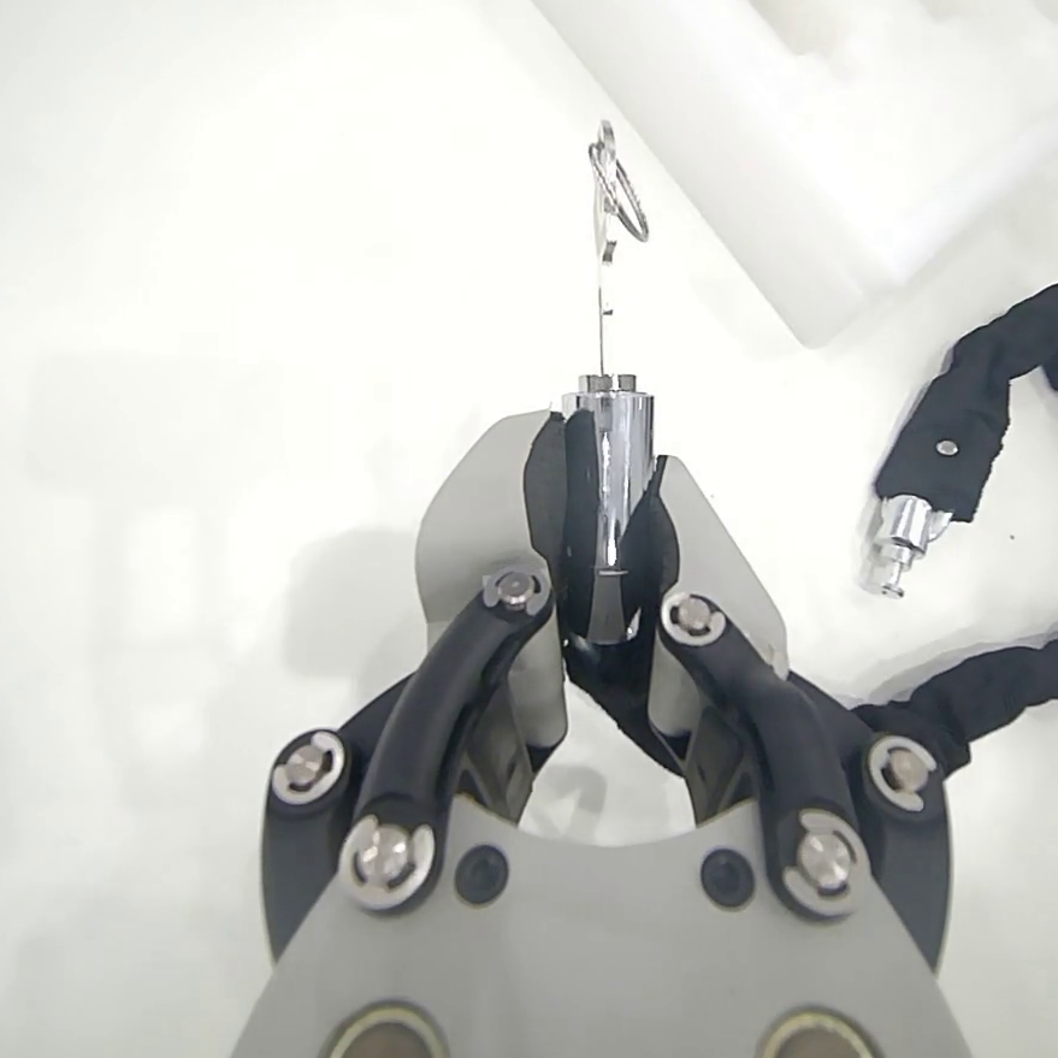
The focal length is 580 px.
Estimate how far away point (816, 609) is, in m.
0.19
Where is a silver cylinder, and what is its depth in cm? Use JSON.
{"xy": [608, 413], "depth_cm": 11.1}
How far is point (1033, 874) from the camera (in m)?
0.20
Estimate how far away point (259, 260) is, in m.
0.16
